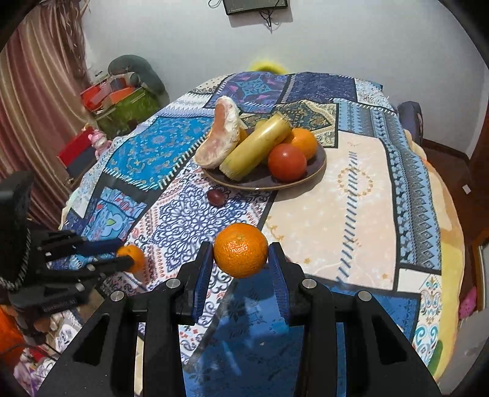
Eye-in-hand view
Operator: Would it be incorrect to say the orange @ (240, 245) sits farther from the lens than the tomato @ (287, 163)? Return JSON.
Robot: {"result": "yes"}
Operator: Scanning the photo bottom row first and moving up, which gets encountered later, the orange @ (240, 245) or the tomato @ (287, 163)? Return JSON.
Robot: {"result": "the tomato"}
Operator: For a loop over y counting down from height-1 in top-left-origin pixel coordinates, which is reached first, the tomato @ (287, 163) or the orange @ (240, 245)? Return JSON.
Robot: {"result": "the orange"}
